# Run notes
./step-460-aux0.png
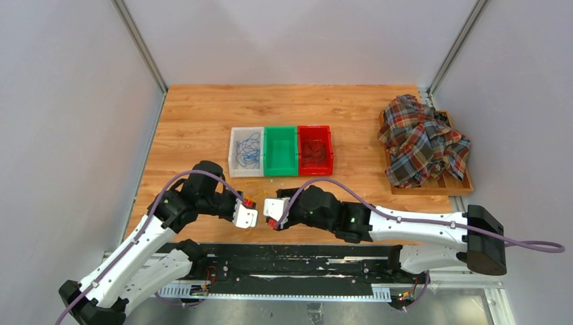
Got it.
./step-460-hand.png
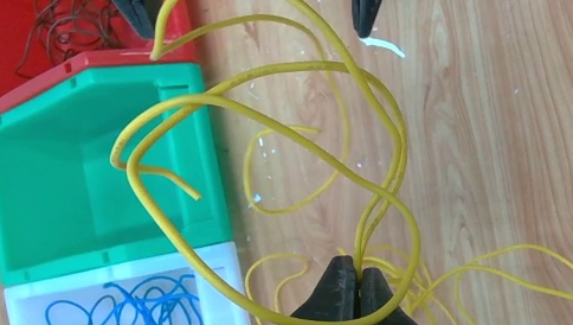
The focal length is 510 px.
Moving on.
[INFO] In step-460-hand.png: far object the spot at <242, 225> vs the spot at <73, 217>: The spot at <73, 217>.
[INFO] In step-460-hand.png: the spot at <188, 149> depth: 34.8 cm.
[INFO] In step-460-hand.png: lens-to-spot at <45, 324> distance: 40.5 cm.
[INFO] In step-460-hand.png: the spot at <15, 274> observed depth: 38.9 cm.
